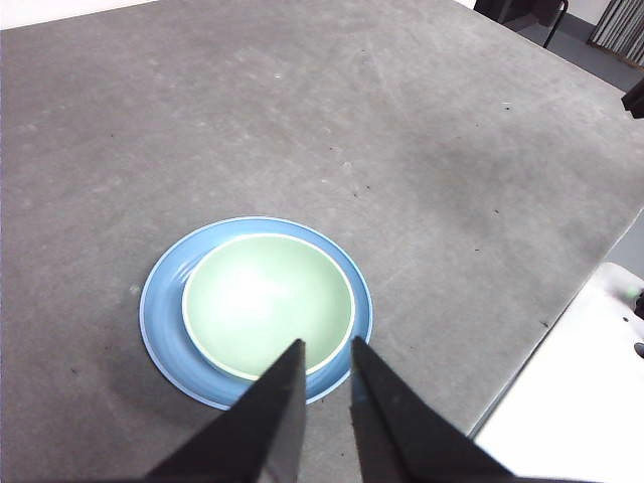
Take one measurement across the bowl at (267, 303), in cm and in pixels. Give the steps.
Real size ≈ 14.5 cm
Edge pixels: (182, 314), (353, 296)
Apparent size = √((353 - 182)² + (314 - 296)²) = 172 px
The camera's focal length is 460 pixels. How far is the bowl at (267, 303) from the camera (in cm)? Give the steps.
Distance = focal length × real size / apparent size = 460 × 14.5 / 172 = 38.8 cm
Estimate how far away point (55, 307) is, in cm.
39.4
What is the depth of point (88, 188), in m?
0.486
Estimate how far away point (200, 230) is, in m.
0.441
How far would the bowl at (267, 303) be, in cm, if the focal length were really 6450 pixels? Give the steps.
Distance = focal length × real size / apparent size = 6450 × 14.5 / 172 = 543.8 cm
